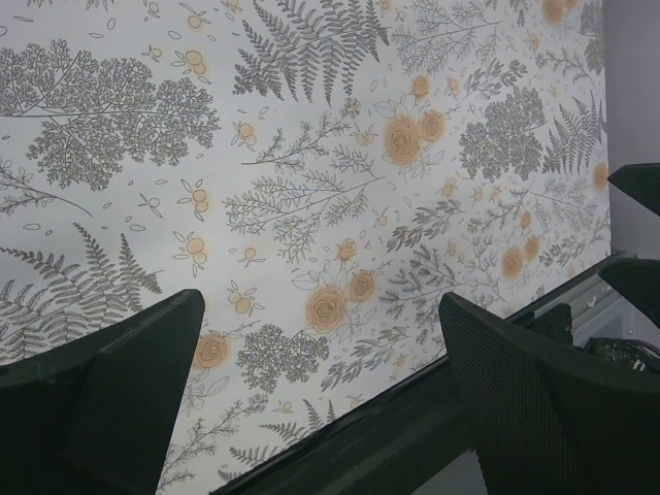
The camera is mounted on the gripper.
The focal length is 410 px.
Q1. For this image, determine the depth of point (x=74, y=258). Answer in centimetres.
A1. 25.8 cm

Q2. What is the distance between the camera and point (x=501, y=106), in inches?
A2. 17.5 in

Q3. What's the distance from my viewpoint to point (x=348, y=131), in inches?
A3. 13.7 in

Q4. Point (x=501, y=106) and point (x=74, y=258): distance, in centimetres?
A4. 43.6 cm

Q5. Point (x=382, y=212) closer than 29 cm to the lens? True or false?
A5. False

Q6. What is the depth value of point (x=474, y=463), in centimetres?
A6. 49.8 cm

